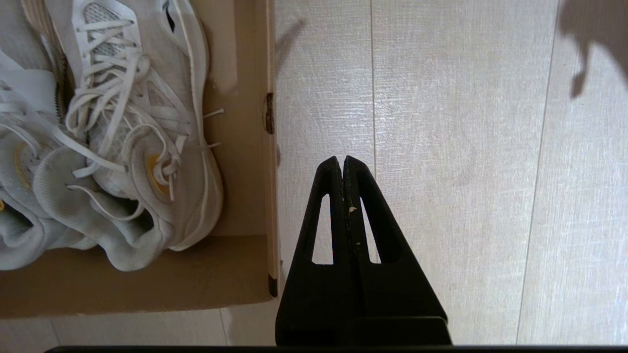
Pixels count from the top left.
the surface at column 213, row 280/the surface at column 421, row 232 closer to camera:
the surface at column 213, row 280
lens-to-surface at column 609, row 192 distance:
393 millimetres
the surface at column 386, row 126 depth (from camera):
349 millimetres
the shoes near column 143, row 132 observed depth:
246 millimetres
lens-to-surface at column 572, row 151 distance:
373 millimetres
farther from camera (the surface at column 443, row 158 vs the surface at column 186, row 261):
the surface at column 443, row 158
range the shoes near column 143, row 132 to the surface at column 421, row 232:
323 millimetres
